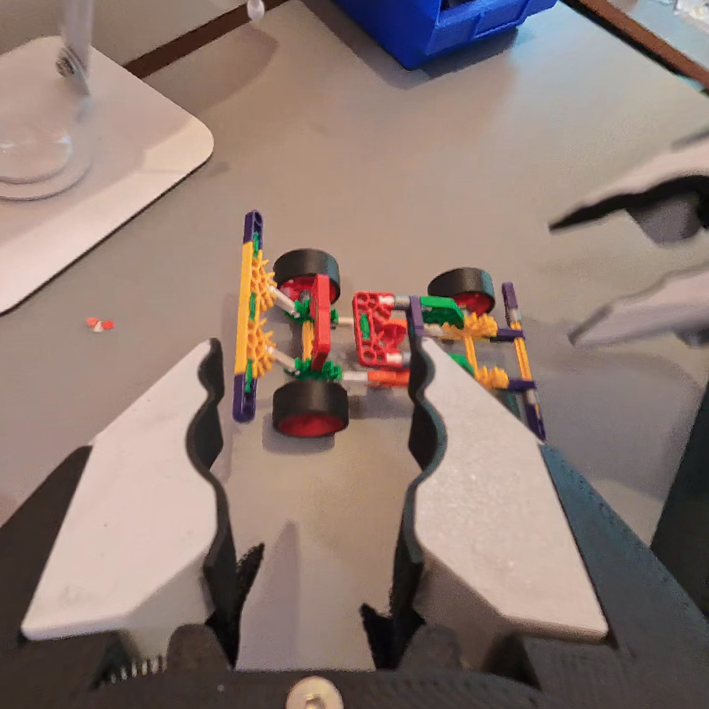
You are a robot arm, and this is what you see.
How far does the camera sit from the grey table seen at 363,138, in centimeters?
around 41.0 centimeters
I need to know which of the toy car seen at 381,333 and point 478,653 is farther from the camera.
the toy car seen at 381,333
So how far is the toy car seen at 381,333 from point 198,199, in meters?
around 0.176 meters
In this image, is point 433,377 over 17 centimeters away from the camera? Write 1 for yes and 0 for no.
0
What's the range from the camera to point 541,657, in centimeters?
around 5.7 centimeters
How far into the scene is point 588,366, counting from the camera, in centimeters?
around 35.9 centimeters
